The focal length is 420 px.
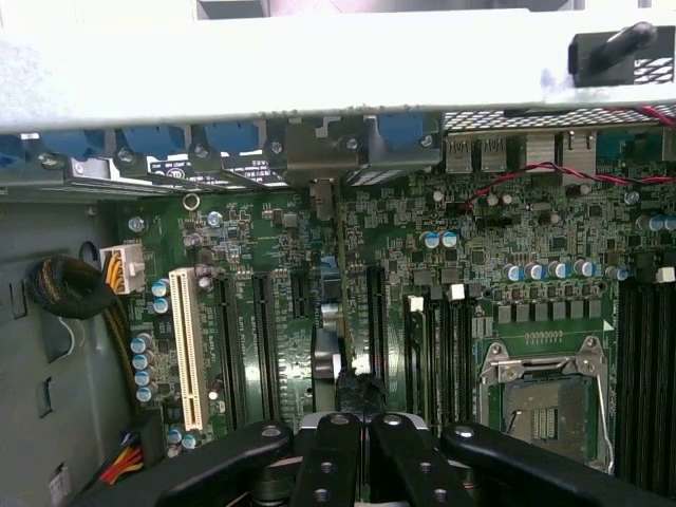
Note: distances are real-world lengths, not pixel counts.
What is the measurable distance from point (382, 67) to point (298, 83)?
0.049 ft

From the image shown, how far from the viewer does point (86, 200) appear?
19.0cm

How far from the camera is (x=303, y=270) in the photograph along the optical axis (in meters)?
0.226

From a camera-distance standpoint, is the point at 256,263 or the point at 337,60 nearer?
the point at 337,60

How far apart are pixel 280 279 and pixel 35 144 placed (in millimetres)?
134

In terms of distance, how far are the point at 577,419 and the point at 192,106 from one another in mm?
266

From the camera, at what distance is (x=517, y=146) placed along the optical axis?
204 millimetres

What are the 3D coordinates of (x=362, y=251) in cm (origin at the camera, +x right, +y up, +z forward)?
(1.4, 0.4, 22.7)

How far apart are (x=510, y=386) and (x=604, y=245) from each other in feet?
0.313

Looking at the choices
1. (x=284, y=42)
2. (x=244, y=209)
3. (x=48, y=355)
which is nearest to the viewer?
(x=284, y=42)

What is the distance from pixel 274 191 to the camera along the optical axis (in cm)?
22.1

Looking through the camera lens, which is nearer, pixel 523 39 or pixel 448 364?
pixel 523 39

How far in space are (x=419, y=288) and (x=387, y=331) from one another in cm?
2.9

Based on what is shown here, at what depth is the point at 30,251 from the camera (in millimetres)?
164

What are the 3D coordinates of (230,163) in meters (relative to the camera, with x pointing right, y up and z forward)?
(-0.030, 0.027, 0.118)

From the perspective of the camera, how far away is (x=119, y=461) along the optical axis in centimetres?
19.8

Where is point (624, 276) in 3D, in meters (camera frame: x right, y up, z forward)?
(0.158, -0.010, 0.227)

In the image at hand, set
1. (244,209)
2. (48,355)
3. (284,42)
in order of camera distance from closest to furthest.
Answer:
(284,42), (48,355), (244,209)

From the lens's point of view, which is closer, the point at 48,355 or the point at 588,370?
the point at 48,355

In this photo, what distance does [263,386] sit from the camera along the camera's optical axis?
0.761ft

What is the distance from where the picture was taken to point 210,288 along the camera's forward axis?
22.3cm

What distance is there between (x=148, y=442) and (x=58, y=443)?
0.047 meters

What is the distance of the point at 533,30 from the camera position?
0.237 ft
